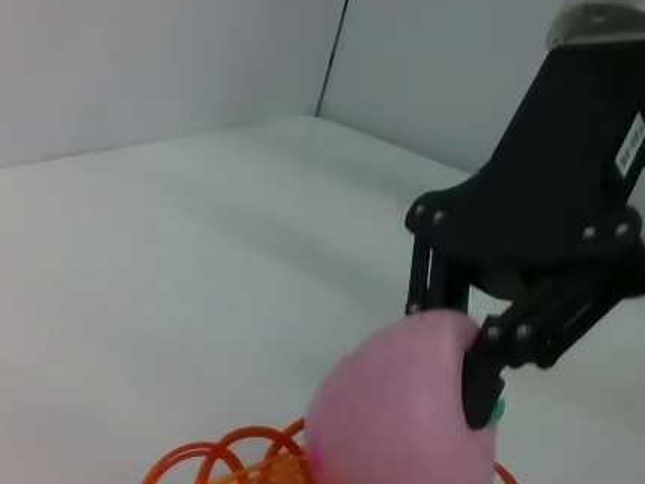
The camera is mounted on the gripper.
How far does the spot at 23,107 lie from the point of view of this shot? 58.1 cm
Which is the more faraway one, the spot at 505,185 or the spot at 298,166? the spot at 298,166
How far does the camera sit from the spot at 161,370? 41.1 cm
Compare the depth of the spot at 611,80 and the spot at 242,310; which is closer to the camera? the spot at 611,80
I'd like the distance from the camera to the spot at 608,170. 29.3 cm
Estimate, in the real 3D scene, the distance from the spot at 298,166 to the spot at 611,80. 46.7 cm
